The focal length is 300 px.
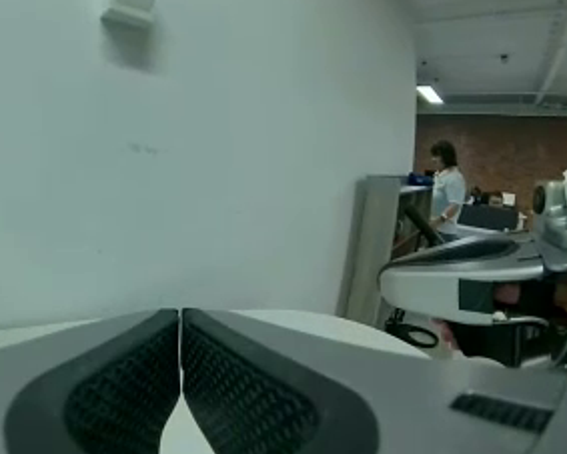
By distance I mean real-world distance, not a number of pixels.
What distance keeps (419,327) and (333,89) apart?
1020mm

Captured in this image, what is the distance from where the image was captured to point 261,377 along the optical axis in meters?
0.07

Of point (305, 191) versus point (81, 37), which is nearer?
point (81, 37)

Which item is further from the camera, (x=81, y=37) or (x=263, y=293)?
(x=263, y=293)

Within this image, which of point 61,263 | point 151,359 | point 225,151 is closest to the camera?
point 151,359

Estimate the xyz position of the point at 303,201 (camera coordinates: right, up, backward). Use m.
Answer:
(0.063, 0.079, -0.972)

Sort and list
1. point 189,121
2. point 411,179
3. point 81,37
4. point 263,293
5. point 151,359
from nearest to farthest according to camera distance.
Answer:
point 151,359, point 81,37, point 189,121, point 263,293, point 411,179

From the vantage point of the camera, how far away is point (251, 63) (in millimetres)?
672

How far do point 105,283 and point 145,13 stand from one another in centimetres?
50.0

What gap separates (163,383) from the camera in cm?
9.4

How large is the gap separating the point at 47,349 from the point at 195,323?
50mm

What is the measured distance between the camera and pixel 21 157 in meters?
0.33

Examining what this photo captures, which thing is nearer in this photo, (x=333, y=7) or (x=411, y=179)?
(x=333, y=7)

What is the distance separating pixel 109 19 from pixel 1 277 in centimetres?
47.5

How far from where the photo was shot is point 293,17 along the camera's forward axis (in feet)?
2.55

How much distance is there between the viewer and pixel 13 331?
1.197 ft

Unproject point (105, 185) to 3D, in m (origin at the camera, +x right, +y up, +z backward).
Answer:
(-0.300, 0.065, -0.452)

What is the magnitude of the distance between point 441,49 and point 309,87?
3.49 m

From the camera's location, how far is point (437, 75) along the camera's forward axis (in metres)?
4.18

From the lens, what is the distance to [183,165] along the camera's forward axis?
1.898ft

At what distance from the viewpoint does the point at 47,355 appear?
61 mm

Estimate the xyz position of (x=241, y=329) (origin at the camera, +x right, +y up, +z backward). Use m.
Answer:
(-0.012, -0.033, -0.099)

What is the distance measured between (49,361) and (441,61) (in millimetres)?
4745
